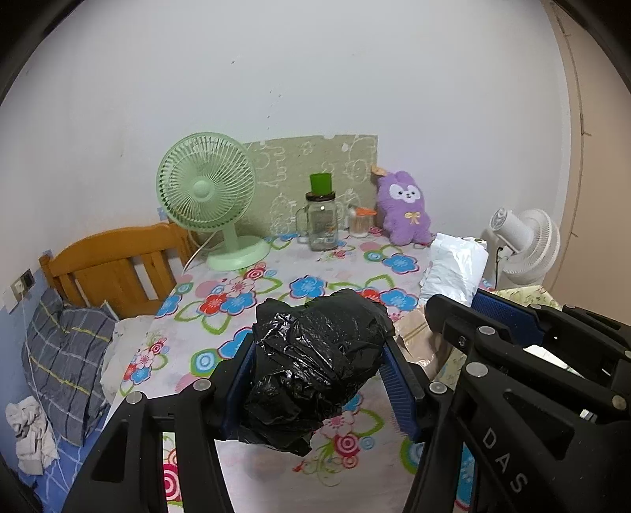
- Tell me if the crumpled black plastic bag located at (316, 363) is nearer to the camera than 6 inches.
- yes
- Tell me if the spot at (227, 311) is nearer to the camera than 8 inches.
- no
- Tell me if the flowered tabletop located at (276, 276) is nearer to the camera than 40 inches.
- yes
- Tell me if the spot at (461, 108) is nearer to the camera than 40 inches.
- yes
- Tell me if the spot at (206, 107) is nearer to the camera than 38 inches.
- yes
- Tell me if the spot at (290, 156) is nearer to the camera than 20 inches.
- no
